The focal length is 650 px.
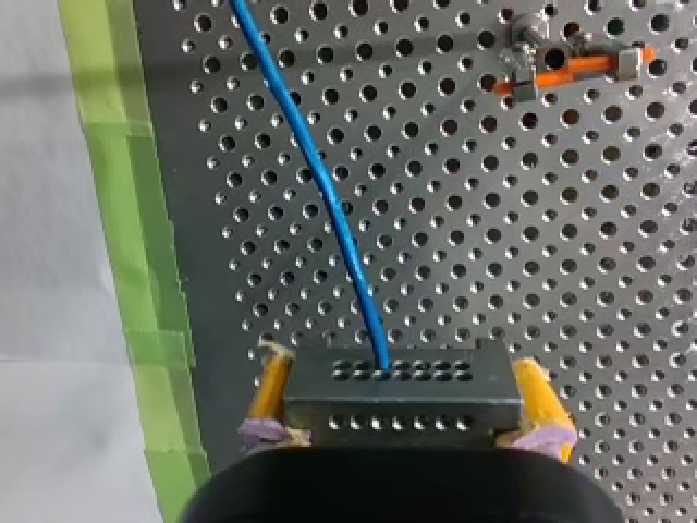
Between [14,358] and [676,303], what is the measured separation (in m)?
0.419

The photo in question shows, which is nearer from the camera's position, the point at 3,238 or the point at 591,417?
the point at 591,417

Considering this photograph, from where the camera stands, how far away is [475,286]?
1.217ft

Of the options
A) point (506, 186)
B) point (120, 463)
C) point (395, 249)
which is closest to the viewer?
point (506, 186)

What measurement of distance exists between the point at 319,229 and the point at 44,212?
0.168m

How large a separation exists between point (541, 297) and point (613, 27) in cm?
14.3

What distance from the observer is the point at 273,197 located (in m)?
0.369

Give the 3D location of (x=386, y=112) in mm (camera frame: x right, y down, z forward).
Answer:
(20, -78, 343)

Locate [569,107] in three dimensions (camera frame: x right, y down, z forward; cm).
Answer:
(11.0, -7.7, 32.3)

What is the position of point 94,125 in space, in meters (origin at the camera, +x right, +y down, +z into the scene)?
(-0.138, -0.074, 0.374)

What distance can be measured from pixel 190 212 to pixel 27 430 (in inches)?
8.66

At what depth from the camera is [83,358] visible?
0.440 m

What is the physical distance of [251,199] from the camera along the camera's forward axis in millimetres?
374

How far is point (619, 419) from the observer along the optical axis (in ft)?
1.253

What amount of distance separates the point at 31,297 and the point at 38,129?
0.365ft

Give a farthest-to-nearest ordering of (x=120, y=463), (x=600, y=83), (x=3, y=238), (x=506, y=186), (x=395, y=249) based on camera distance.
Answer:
(x=120, y=463)
(x=3, y=238)
(x=395, y=249)
(x=506, y=186)
(x=600, y=83)

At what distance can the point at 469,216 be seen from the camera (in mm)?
355

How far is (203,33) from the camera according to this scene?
34.3 cm

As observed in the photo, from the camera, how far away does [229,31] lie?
13.41 inches

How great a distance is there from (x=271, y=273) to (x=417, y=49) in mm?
151

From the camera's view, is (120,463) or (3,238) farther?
(120,463)

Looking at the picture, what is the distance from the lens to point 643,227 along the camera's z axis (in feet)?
1.125
